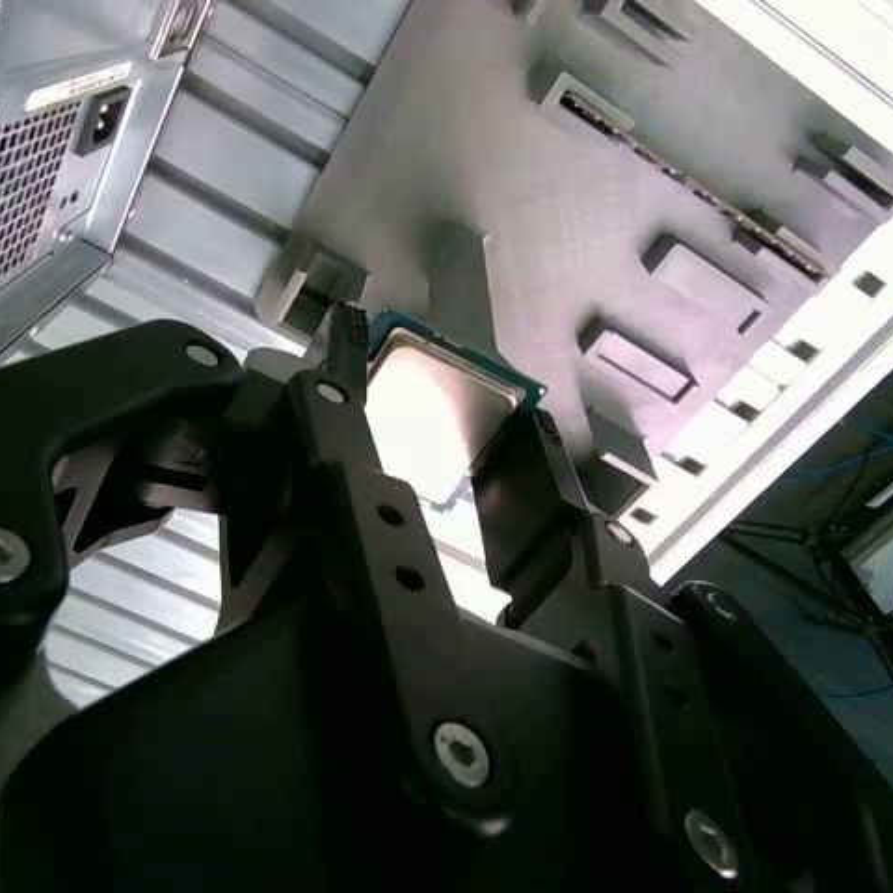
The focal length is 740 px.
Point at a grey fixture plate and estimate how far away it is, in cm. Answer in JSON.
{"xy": [449, 140], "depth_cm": 30.9}
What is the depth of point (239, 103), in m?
0.31
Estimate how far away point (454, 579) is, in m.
0.45
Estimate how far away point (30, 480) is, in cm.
7.5
